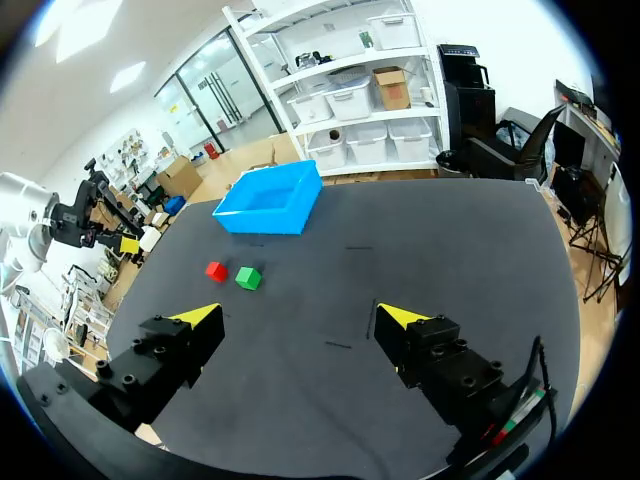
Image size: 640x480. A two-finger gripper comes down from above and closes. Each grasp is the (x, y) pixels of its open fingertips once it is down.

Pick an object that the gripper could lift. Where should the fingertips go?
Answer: [[238, 293], [255, 266]]

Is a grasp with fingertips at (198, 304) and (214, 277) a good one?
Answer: No

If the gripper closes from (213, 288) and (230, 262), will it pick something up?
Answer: Yes

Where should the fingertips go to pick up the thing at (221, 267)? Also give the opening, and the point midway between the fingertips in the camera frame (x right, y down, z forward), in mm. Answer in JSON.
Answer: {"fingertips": [[211, 283], [226, 263]], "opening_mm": 56, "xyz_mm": [-189, 86, 419]}

